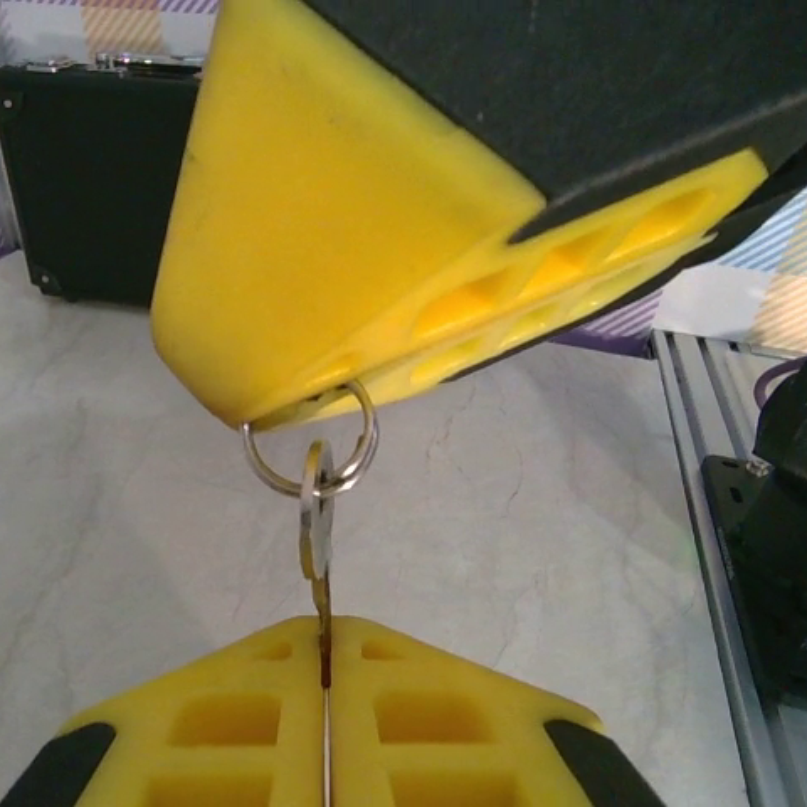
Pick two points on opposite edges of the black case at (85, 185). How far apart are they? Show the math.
Actual size ≈ 21.9 cm
Opposite edges: (76, 300), (97, 57)
Size in pixels = √((97 - 76)² + (300 - 57)²) = 244 px
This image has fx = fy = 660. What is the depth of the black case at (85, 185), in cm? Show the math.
Distance from the camera = focal length · actual size / size in pixels = 660 · 21.9 / 244 = 59.2 cm
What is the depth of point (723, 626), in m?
0.371
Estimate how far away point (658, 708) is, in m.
0.330
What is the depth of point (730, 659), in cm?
35.4
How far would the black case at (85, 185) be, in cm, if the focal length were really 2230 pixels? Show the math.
Distance from the camera = focal length · actual size / size in pixels = 2230 · 21.9 / 244 = 200.2 cm
